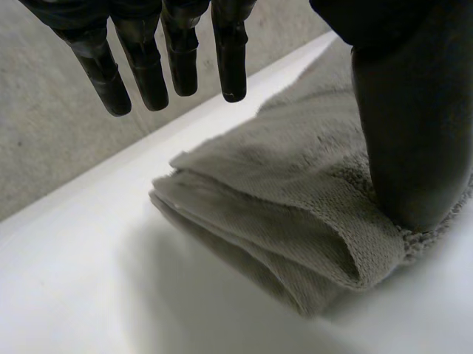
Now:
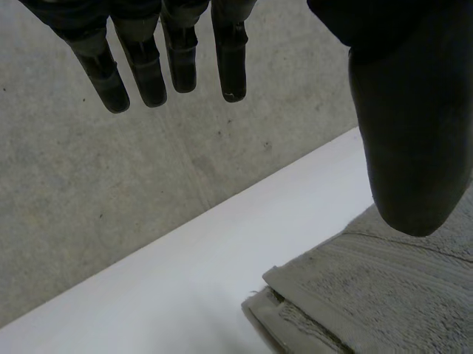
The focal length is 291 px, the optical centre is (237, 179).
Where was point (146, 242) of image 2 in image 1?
[80, 171]
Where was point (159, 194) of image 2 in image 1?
[88, 118]
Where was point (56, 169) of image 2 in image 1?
out of view
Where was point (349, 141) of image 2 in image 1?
[293, 60]
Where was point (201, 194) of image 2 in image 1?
[138, 118]
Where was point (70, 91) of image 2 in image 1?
out of view
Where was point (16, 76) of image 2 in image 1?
out of view
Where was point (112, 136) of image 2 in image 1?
[17, 48]
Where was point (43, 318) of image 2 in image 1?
out of view
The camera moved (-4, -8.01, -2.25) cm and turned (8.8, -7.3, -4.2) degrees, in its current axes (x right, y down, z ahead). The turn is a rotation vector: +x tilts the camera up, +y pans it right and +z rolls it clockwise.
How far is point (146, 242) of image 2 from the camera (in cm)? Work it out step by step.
In image 1: (80, 171)
Lens distortion: small
Corrected for the turn = (80, 171) rotated by (-8.8, 7.3, 4.2) degrees = (124, 205)
Parallax in y = 205 − 242 = -37 px
Pixels from centre = 205 − 179 = 26 px
Depth = (focal length × move down − pixels from centre × move ahead) ÷ parallax = (291 × (-8.01) − 26 × (-2.25)) ÷ (-37) = (-2330.91 − (-58.5)) ÷ (-37) = -2272.41 ÷ (-37) = 61.4 cm
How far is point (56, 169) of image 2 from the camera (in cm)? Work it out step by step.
In image 1: out of view, so can't triangulate
Estimated depth ≈ 54.0 cm
